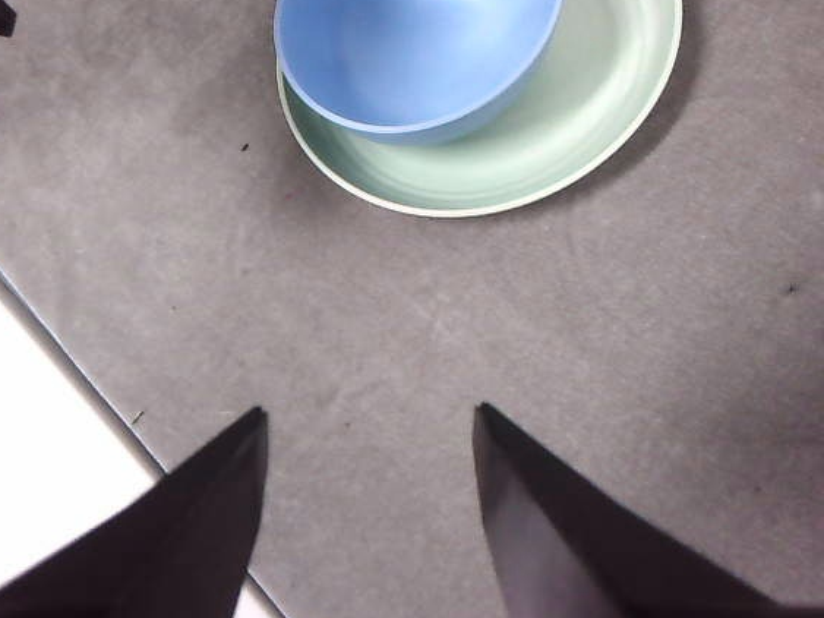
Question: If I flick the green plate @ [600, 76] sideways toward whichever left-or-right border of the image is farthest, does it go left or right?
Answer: left

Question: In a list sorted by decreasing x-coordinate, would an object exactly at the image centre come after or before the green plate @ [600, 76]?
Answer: after

